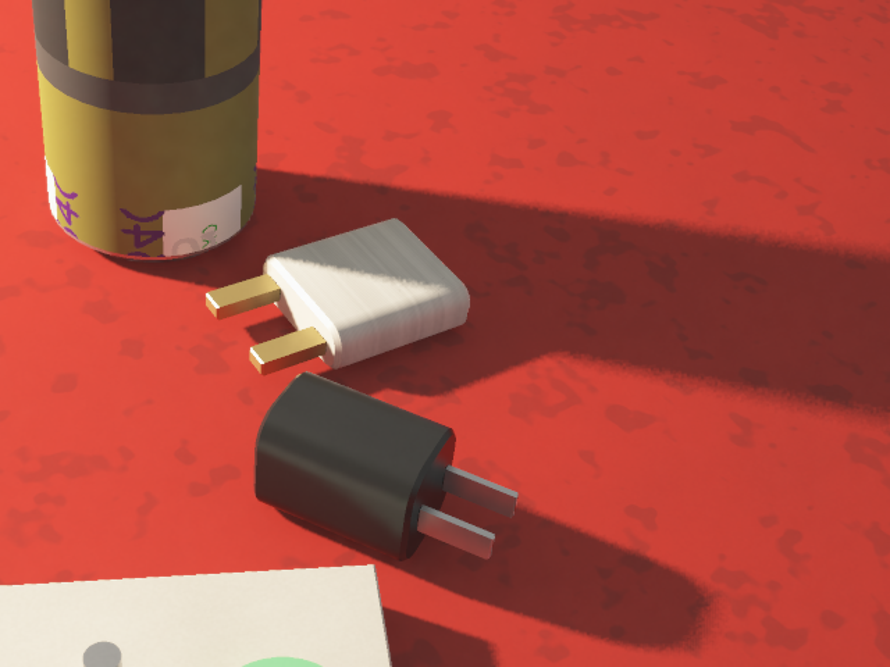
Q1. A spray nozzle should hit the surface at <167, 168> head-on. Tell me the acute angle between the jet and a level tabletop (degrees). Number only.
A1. 0

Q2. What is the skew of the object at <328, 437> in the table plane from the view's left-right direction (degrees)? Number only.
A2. 24

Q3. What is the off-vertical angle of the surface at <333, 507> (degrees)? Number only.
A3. 0

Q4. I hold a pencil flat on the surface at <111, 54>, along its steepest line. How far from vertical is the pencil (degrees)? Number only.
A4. 0

